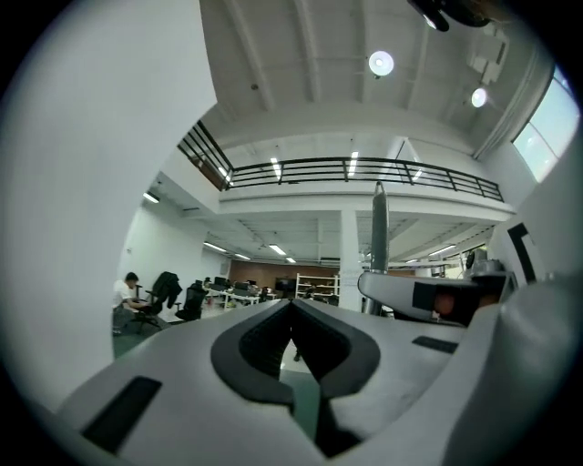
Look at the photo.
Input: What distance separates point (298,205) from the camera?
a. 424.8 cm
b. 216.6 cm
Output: b. 216.6 cm
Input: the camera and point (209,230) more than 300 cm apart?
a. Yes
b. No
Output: a. Yes
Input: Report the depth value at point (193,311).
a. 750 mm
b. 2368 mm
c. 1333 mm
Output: b. 2368 mm
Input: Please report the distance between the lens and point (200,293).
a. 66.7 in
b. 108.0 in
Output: b. 108.0 in
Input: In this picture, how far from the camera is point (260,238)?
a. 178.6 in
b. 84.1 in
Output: a. 178.6 in
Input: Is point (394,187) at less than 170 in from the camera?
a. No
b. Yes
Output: b. Yes
